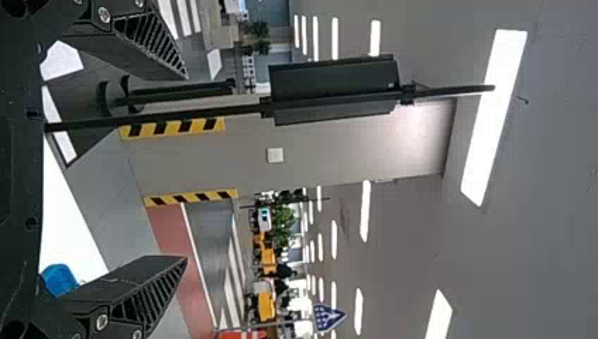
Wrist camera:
(1) From this vantage point, how far off is the point at column 133, row 246?
A) 10.03 m
B) 20.75 m
C) 4.85 m
D) 2.34 m
Solution: D
(2) closer one? the point at column 298, row 120 / the point at column 257, row 170
A) the point at column 257, row 170
B) the point at column 298, row 120
Solution: B
(3) How far is it from the point at column 148, row 112 over to the point at column 388, row 277?
A) 15.43 m
B) 3.65 m
C) 7.50 m
D) 1.77 m
Solution: B
(4) Compare the point at column 406, row 276 with the point at column 138, row 197: which one is closer to the camera?
A) the point at column 138, row 197
B) the point at column 406, row 276
Solution: A
(5) The point at column 388, row 277 or the point at column 148, row 112, which one's closer?
A) the point at column 388, row 277
B) the point at column 148, row 112
Solution: B
